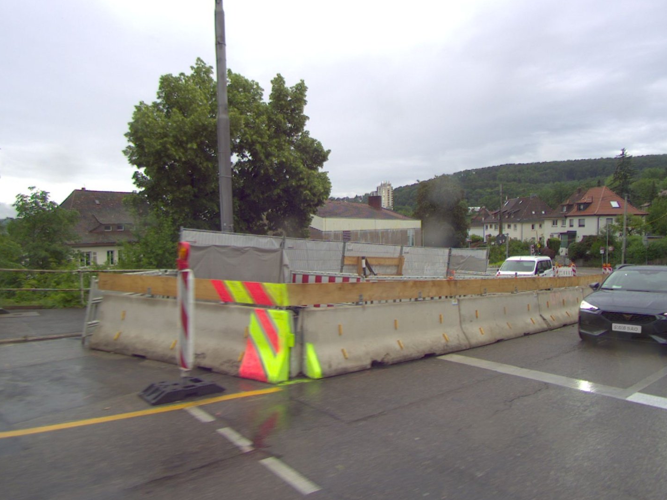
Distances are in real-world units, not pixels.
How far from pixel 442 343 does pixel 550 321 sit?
486 centimetres

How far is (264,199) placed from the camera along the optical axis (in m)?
15.5

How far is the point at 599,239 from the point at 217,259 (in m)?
74.3

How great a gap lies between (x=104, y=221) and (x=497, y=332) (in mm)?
48358

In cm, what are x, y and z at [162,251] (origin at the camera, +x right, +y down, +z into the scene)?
(-476, 5, 1236)

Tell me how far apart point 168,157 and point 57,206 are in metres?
24.6

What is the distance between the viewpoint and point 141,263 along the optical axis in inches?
461

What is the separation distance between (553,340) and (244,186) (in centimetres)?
993

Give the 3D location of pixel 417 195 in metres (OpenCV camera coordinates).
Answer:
(13.53, -8.56, 76.26)

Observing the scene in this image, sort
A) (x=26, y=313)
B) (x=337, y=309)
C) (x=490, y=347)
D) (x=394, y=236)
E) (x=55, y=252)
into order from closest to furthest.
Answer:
(x=337, y=309)
(x=490, y=347)
(x=26, y=313)
(x=55, y=252)
(x=394, y=236)

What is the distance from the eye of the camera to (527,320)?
33.7 ft

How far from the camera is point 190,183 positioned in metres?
14.7

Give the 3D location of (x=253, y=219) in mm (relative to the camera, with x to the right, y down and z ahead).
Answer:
(-3020, -1106, 16943)

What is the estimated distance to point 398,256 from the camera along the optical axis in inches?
707

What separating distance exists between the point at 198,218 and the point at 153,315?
8530 millimetres

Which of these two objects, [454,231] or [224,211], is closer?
[224,211]

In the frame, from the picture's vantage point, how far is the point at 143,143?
39.9 feet

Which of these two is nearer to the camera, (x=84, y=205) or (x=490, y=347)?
(x=490, y=347)

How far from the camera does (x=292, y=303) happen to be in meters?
5.69

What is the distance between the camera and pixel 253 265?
1150 centimetres

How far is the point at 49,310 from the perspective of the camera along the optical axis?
32.7 ft

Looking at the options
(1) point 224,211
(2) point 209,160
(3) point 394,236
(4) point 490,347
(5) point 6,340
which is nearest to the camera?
(5) point 6,340

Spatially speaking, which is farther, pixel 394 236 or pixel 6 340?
pixel 394 236
